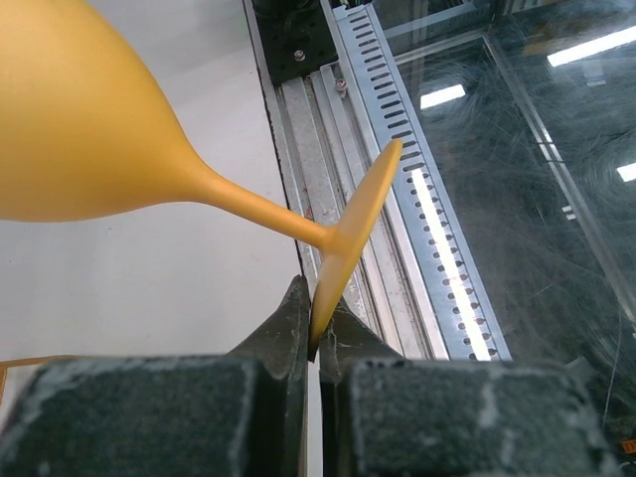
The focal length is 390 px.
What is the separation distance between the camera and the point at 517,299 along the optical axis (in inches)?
10.84

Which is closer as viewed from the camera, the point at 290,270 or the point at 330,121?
the point at 290,270

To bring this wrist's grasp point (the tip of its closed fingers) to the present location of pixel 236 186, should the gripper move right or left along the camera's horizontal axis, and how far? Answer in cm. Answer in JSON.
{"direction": "left", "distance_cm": 2.4}

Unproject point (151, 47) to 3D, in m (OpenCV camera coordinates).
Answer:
(-0.197, -0.224, 0.446)

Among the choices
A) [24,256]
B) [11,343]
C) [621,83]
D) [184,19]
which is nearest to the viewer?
[621,83]

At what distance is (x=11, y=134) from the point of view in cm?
9.0

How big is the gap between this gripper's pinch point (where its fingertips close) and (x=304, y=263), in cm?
17.1

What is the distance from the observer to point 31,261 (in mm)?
382

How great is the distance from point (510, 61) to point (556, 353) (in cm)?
24.7

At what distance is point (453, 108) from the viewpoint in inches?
13.15

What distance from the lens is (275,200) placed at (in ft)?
1.135

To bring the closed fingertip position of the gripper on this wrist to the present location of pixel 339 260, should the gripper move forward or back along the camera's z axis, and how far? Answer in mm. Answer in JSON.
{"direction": "back", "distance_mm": 50}

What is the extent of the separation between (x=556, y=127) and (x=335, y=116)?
0.184 metres

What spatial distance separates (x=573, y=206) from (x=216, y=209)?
294 mm

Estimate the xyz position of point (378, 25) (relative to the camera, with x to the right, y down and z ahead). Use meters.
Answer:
(0.057, -0.213, 0.382)

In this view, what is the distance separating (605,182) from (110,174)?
0.328 m

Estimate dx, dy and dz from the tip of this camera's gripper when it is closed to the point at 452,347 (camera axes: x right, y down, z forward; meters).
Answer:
(0.096, 0.058, 0.125)

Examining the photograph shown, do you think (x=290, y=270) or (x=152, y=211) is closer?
(x=290, y=270)

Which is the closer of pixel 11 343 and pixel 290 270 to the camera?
pixel 290 270

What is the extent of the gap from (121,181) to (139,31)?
0.453 meters

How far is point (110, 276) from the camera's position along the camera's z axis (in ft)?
1.170

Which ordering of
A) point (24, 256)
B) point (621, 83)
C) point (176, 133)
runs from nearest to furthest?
point (176, 133) → point (621, 83) → point (24, 256)

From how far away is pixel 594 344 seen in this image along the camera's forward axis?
0.839 ft

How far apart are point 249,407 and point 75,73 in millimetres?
98

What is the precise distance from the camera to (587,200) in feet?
0.939

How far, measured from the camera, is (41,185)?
9.9cm

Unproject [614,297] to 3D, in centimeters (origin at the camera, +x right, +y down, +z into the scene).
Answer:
(20.1, 4.0, 26.2)
